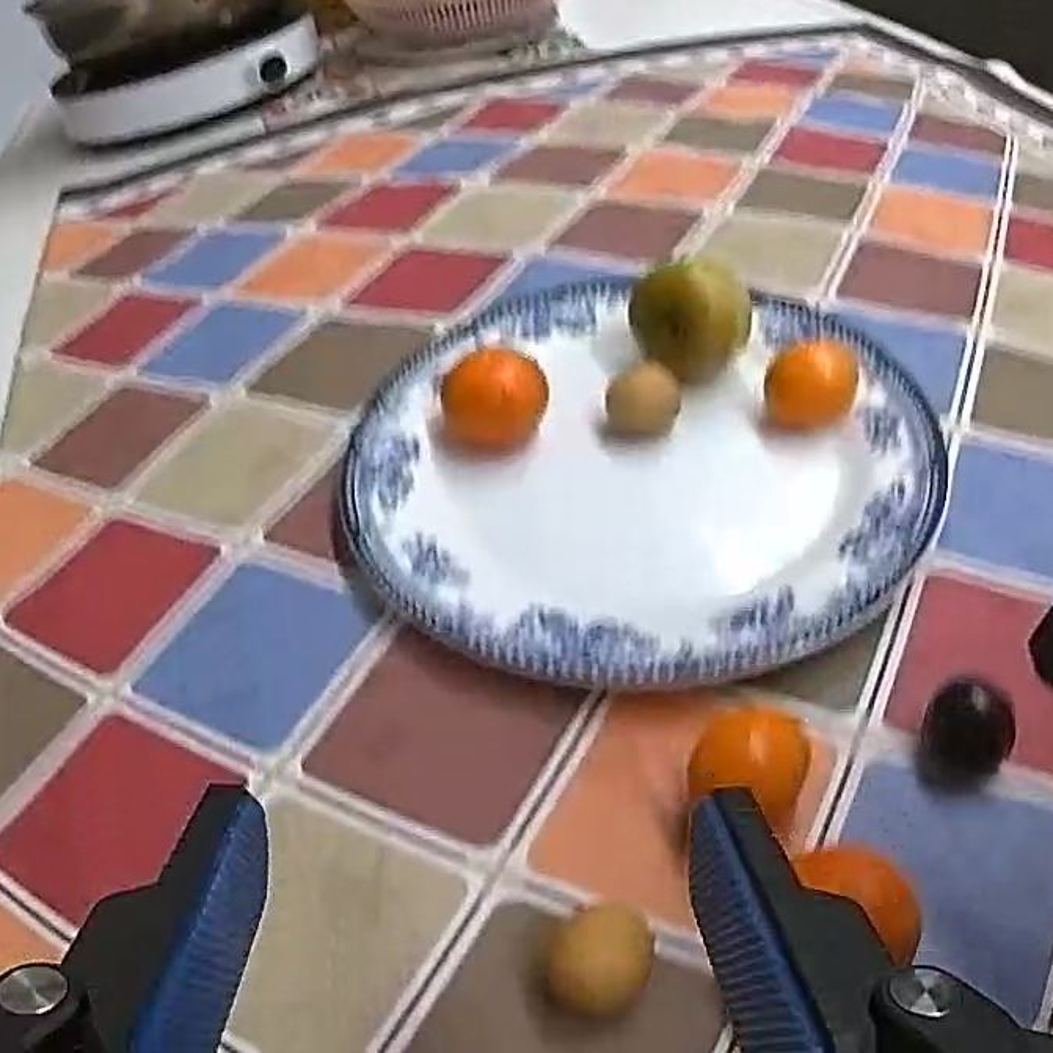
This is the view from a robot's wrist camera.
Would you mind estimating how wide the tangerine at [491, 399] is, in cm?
4.0 centimeters
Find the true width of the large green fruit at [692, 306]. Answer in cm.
4.6 centimeters
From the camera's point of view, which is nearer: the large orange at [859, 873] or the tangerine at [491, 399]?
the large orange
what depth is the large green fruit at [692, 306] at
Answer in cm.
35.2 centimeters
